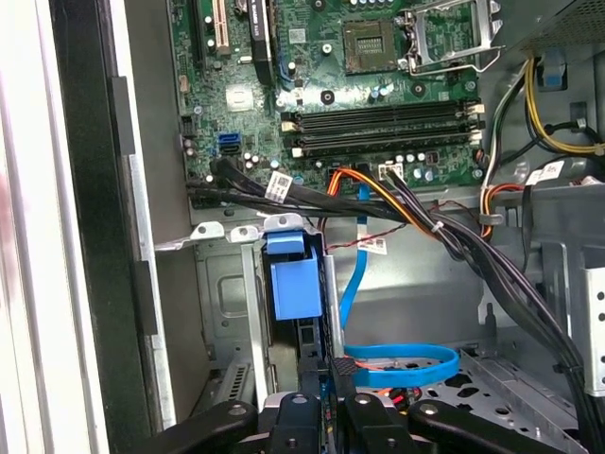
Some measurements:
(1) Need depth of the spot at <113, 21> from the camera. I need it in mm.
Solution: 152 mm
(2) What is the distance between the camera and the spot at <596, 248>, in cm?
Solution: 20.3 cm
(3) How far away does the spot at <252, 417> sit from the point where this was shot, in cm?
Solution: 10.7 cm
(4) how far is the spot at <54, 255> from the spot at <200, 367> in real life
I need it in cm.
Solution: 17.0 cm
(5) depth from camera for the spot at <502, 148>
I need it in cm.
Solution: 31.8 cm
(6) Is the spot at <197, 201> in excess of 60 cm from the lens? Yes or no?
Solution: No
